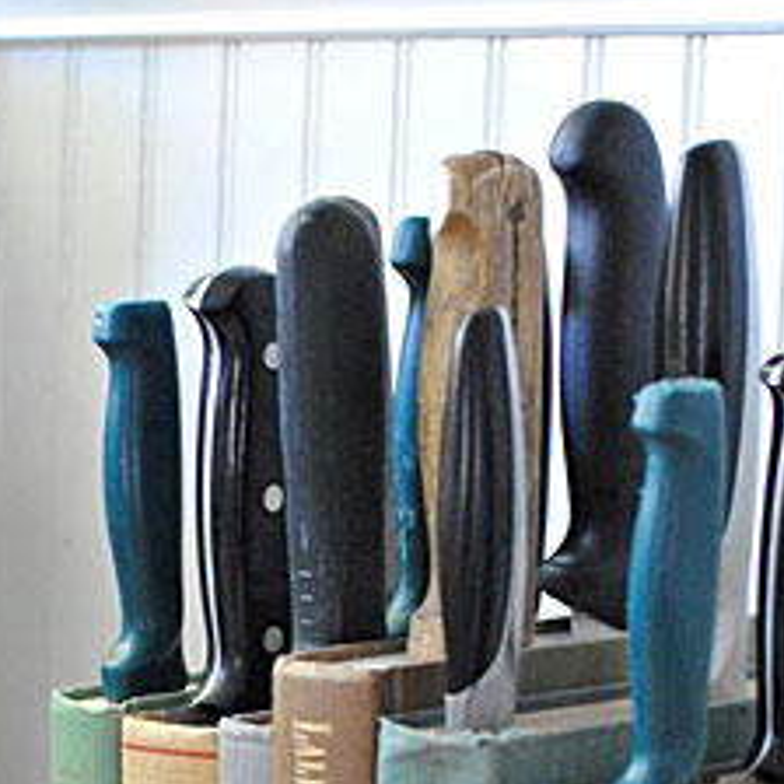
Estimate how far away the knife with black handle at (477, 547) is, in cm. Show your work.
Opposite edges: (485, 307), (482, 733)
Actual span ~ 9.6 cm
Span in the image = sqrt((485 - 482)**2 + (733 - 307)**2) = 426 px
Focal length ~ 5030 px
Depth = focal length * actual span / span in the image = 5030 * 9.6 / 426 = 113.4 cm
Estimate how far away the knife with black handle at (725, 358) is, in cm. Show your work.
Opposite edges: (715, 139), (715, 695)
Actual span ~ 13.2 cm
Span in the image = 695 - 139 = 556 px
Depth = focal length * actual span / span in the image = 5030 * 13.2 / 556 = 119.4 cm
